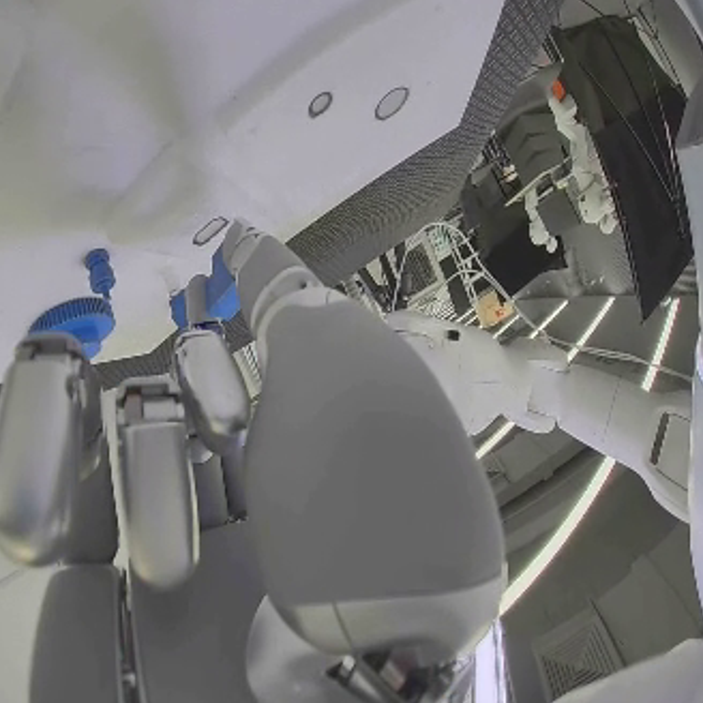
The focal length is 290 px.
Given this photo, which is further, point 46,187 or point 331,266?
point 331,266

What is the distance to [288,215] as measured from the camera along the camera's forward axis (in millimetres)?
204

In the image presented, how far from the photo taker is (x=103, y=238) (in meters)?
0.10

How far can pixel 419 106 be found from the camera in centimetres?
16.2

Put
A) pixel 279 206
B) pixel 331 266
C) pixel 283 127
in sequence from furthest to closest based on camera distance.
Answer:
1. pixel 331 266
2. pixel 279 206
3. pixel 283 127

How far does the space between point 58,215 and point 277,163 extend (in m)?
0.11

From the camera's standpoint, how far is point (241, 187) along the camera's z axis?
5.47 inches

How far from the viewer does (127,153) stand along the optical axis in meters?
0.08

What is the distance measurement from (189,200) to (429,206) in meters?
0.44

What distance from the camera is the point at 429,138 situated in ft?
0.73

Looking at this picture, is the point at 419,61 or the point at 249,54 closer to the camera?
the point at 249,54

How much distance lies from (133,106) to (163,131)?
0.70 inches

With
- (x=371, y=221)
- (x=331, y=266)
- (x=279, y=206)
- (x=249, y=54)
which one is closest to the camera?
(x=249, y=54)

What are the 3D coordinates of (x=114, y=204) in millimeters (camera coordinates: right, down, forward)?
(-101, -54, 92)

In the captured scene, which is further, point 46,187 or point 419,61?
point 419,61

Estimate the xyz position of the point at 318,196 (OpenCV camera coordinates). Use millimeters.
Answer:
(-22, -93, 205)

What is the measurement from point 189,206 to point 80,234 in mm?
56

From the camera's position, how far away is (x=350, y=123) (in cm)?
14.1

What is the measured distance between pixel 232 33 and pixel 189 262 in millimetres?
138

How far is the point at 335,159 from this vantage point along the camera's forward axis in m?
0.17

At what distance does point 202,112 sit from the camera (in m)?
0.09

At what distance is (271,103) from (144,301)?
164mm

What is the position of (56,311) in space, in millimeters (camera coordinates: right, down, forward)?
(-169, -19, 108)
